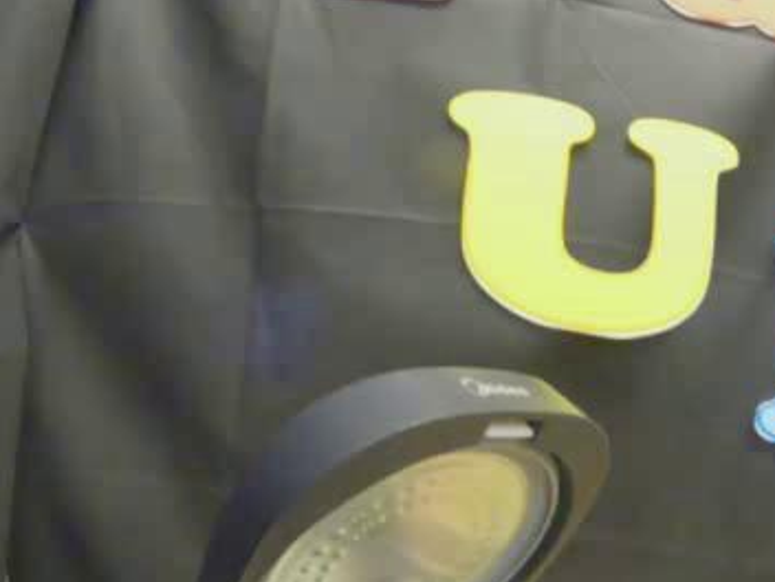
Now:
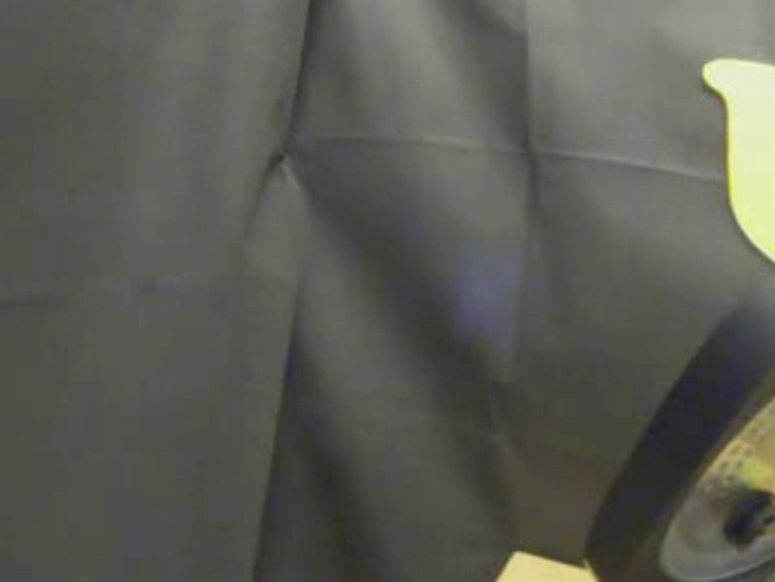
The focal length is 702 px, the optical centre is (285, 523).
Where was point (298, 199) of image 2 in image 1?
[33, 268]
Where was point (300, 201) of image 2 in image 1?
[35, 270]
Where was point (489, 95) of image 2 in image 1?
[224, 149]
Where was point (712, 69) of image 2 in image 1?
[460, 103]
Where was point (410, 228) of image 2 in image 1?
[136, 291]
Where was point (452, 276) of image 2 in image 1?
[176, 338]
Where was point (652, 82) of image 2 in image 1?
[393, 122]
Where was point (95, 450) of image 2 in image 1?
out of view
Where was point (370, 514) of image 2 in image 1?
[112, 571]
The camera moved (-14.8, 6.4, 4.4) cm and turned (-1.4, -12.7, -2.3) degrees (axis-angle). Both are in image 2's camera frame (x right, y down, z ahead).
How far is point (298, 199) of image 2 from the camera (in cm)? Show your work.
Match in image 1: (33, 268)
Lens distortion: too large to triangulate
Depth by eye ≈ 83.1 cm
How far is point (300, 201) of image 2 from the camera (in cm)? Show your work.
Match in image 1: (35, 270)
Lens distortion: too large to triangulate
Depth by eye ≈ 83.4 cm
